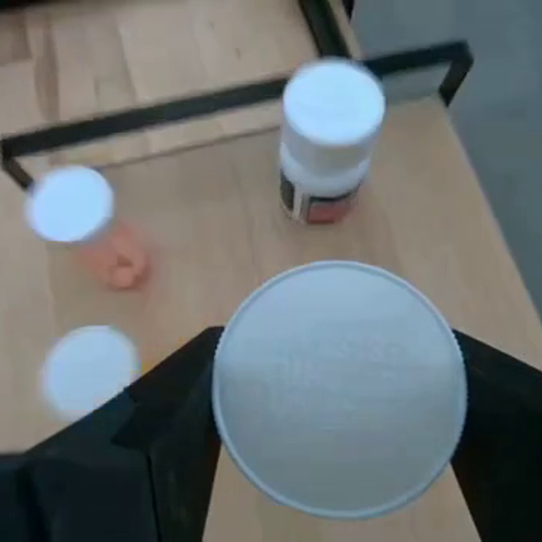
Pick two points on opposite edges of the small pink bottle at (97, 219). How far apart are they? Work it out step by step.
True size ≈ 2.1 cm
Edge pixels: (74, 251), (114, 197)
Size in pixels = √((114 − 74)² + (251 − 197)²) = 67 px
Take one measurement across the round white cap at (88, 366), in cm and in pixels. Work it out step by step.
True size ≈ 2.8 cm
Edge pixels: (43, 396), (129, 339)
Size in pixels = √((129 − 43)² + (396 − 339)²) = 103 px
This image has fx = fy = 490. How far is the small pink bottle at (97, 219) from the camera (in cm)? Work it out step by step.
Distance from the camera = focal length × true size ÷ size in pixels = 490 × 2.1 ÷ 67 = 15.4 cm
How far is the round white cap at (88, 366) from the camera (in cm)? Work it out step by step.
Distance from the camera = focal length × true size ÷ size in pixels = 490 × 2.8 ÷ 103 = 13.3 cm
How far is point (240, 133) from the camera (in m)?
0.224
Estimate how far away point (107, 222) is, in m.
0.151
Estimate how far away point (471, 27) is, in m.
1.322
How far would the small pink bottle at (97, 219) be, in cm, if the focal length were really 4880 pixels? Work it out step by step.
Distance from the camera = focal length × true size ÷ size in pixels = 4880 × 2.1 ÷ 67 = 153.0 cm
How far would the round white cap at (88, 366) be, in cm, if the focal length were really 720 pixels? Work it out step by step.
Distance from the camera = focal length × true size ÷ size in pixels = 720 × 2.8 ÷ 103 = 19.6 cm
